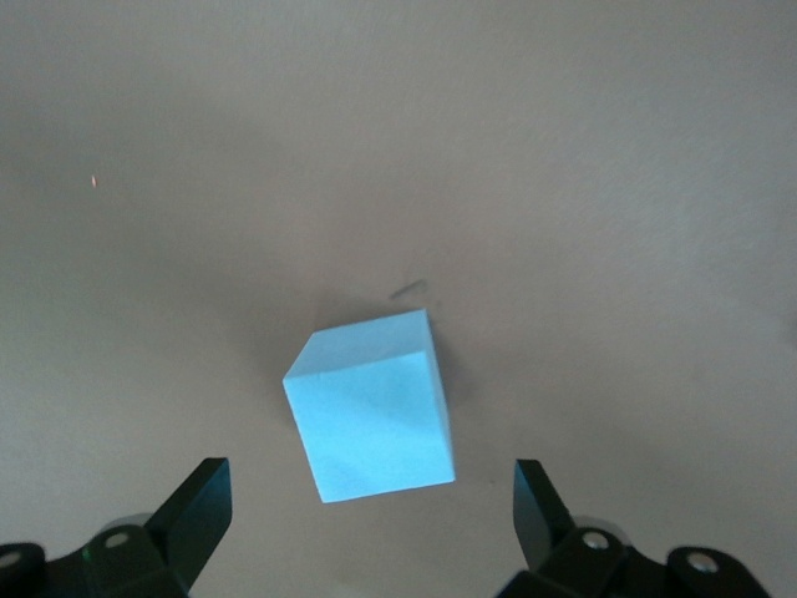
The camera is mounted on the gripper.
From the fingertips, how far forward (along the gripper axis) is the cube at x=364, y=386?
Around 0.027 meters forward.

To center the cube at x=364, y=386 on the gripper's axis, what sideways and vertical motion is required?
You'd move 0.005 meters left and 0.028 meters up.

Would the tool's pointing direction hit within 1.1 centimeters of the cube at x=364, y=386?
no

